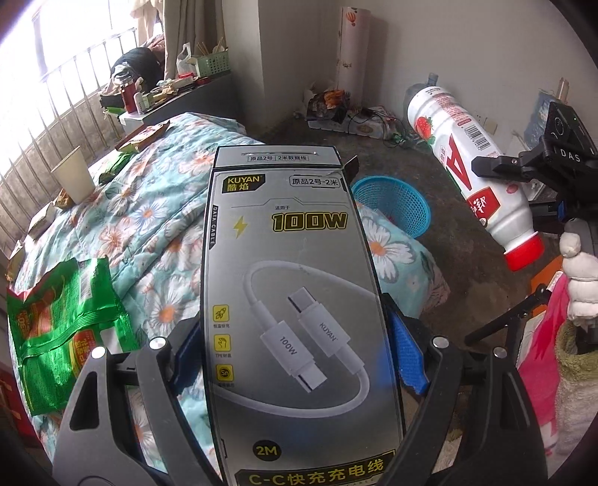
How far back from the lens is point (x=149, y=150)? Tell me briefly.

The z-distance from the camera to point (x=149, y=150) is 31.3 cm.

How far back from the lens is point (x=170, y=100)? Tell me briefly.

The z-distance from the camera to point (x=170, y=100) is 78.0 cm.

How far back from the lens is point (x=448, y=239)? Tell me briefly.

The z-distance from the camera to point (x=448, y=239) is 81.5 cm.

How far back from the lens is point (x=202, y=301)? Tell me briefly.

The z-distance from the camera to point (x=202, y=301) is 8.6 cm.

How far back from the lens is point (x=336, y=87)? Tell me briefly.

The z-distance from the camera to point (x=336, y=87) is 124.6 cm.

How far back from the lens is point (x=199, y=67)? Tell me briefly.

The z-distance from the camera to point (x=199, y=67) is 85.1 cm.

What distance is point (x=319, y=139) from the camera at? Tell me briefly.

The depth at point (x=319, y=139) is 123.6 cm.

